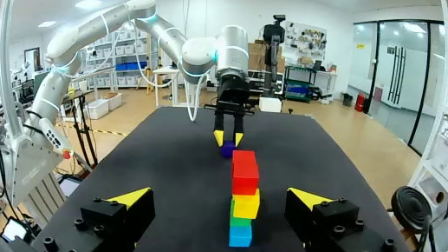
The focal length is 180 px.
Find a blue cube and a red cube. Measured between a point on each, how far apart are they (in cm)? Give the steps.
Blue cube: at (241, 233), depth ≈ 22.3 cm
Red cube: at (244, 165), depth ≈ 22.9 cm
Offset in the image plane ≈ 9.8 cm
Depth offset = 22.9 - 22.3 = 0.6 cm
Total distance = sqrt(offset in the image plane^2 + depth offset^2) = sqrt(9.8^2 + 0.6^2) = 9.8 cm
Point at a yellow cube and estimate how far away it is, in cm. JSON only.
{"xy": [247, 204], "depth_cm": 20.8}
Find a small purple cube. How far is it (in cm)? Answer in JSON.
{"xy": [227, 148], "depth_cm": 44.8}
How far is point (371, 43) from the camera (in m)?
3.07
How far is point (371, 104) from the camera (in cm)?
339.7
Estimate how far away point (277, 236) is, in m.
0.24
